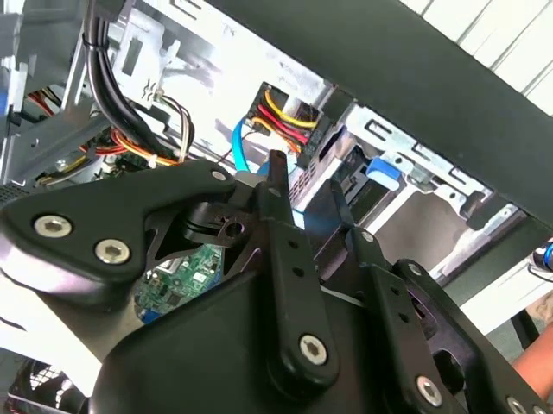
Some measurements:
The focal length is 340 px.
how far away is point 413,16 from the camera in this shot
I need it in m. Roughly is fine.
0.12 m

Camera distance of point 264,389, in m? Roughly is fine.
0.06 m

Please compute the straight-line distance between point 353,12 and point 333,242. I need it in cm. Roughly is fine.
8 cm

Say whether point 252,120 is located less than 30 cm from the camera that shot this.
yes

